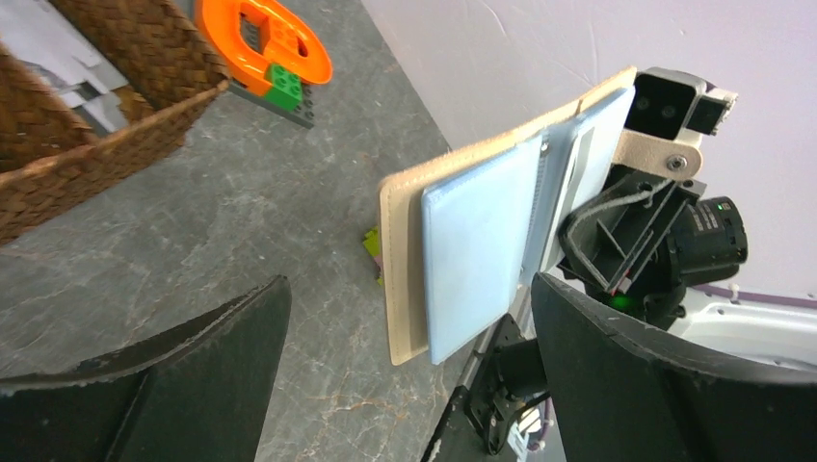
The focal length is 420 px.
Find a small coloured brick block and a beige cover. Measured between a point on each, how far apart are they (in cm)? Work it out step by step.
Small coloured brick block: pixel (284, 95), depth ≈ 39.1 cm
Beige cover: pixel (404, 185), depth ≈ 12.8 cm
Difference across the image ≈ 16.5 cm
Depth difference = 39.1 − 12.8 = 26.3 cm
Distance = √(difference across the image² + depth difference²) = √(16.5² + 26.3²) = 31.0 cm
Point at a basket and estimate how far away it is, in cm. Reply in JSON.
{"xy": [61, 164], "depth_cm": 17.4}
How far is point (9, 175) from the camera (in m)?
0.16
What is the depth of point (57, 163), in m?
0.17
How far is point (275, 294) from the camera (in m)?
0.13
